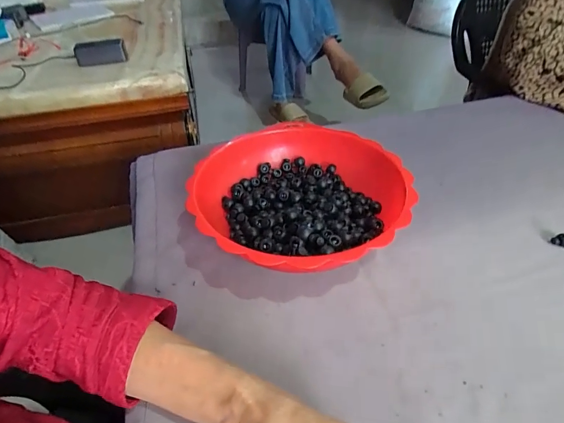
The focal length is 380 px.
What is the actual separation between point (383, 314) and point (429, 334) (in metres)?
0.043

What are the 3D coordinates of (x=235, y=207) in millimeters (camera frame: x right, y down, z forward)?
(-56, -5, 454)

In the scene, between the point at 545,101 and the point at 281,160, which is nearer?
the point at 281,160

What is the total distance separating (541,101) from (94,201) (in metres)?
1.172

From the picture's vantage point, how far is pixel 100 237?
1.205 meters

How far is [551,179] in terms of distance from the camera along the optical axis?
22.12 inches

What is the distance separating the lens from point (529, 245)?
44.7 centimetres

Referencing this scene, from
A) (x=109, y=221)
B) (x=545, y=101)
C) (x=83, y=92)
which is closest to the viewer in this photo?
(x=545, y=101)

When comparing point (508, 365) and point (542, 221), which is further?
point (542, 221)

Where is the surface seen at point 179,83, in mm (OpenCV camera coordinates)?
(-274, -343, 1008)

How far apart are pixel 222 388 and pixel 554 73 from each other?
76.7 cm

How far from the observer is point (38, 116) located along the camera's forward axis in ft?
3.392

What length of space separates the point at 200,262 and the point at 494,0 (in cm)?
103.1

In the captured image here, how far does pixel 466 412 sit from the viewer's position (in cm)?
30.7

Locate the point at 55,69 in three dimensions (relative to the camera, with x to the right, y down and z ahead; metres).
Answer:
(-0.663, -0.416, 1.096)

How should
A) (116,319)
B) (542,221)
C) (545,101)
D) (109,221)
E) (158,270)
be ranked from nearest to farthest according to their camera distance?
(116,319) < (158,270) < (542,221) < (545,101) < (109,221)

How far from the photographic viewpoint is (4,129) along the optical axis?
103.8cm

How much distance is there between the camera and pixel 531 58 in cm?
67.7

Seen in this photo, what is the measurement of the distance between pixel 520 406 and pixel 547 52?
0.627 metres

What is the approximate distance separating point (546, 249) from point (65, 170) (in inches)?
46.30

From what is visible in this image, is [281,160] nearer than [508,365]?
No

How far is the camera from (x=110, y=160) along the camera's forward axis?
3.681ft

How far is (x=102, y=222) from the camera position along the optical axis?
1201 millimetres
